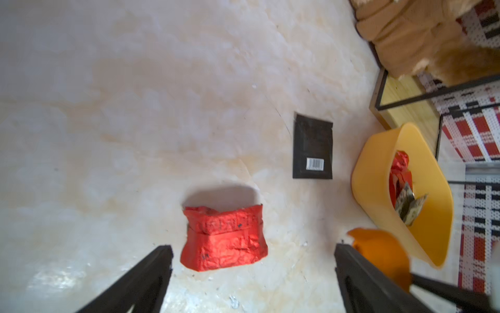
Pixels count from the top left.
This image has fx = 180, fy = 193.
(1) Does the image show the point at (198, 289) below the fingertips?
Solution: Yes.
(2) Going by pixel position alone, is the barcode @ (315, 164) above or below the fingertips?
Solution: In the picture, the barcode @ (315, 164) is above the fingertips.
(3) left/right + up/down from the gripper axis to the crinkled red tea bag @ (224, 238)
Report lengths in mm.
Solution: The gripper should go 27 millimetres to the left and 60 millimetres down.
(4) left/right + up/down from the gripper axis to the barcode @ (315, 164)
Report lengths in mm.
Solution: In the gripper frame, pointing the fingers straight at the barcode @ (315, 164) calls for a shift of 99 millimetres to the right and 47 millimetres down.
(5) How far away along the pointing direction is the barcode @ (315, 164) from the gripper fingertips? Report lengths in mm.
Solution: Approximately 174 millimetres.
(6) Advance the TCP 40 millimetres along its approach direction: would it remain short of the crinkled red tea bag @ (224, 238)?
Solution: yes
